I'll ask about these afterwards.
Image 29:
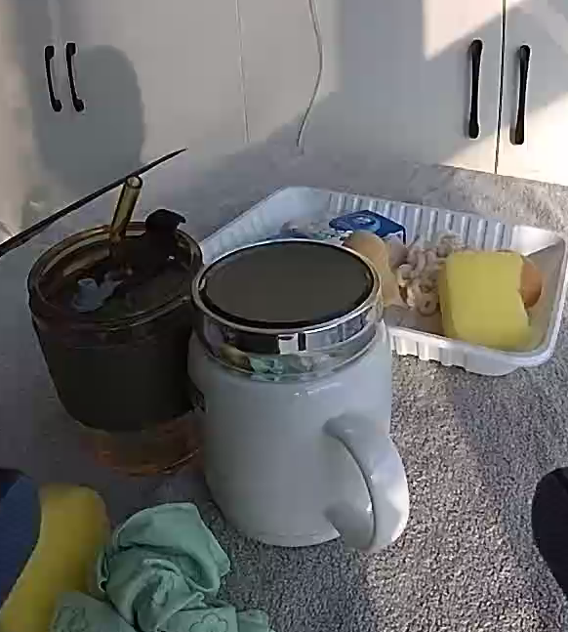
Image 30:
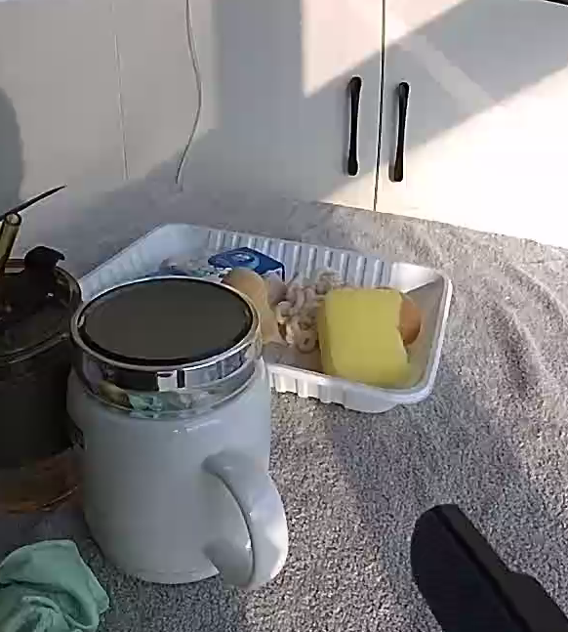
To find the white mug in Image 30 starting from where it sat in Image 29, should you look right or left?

left

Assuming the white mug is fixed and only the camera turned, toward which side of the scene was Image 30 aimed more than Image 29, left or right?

right

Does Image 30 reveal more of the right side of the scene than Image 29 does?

yes

